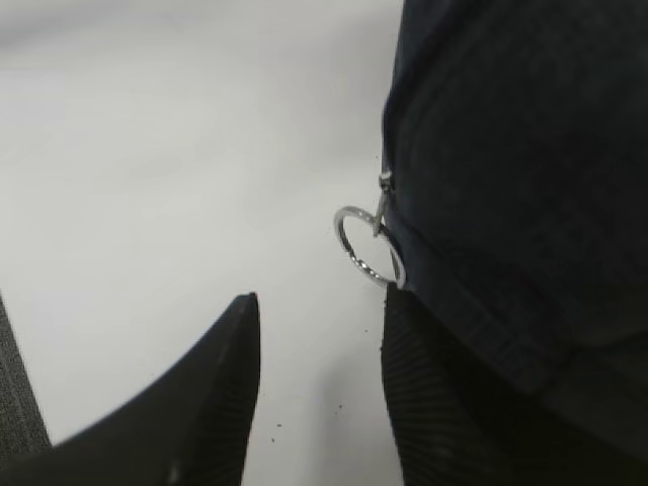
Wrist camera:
(1) Give me the range from the camera to the point at (97,341).
A. 10.3 cm
B. 41.9 cm
C. 5.1 cm
D. 20.8 cm
Solution: D.
(2) Find which of the point at (160,61) and the point at (143,145) lies farther from the camera.
A. the point at (143,145)
B. the point at (160,61)
Solution: B.
(3) closest to cam between the point at (459,416) and the point at (232,231)?
A. the point at (459,416)
B. the point at (232,231)
Solution: A.
(4) Tell me how far into the scene the point at (141,226) sits, measured from the camera.
A. 24.7 cm
B. 12.0 cm
C. 50.8 cm
D. 5.9 cm
Solution: A.
(5) What's the as-the-crow-flies distance from the point at (447,307) to the point at (143,145)?
A. 35.3 cm
B. 22.6 cm
C. 86.1 cm
D. 55.2 cm
Solution: B.
(6) What's the distance between the point at (160,61) and the point at (459,416)?
A. 15.9 cm
B. 32.8 cm
Solution: B.
(7) depth of the point at (447,307)
A. 24.1 cm
B. 11.3 cm
Solution: B.
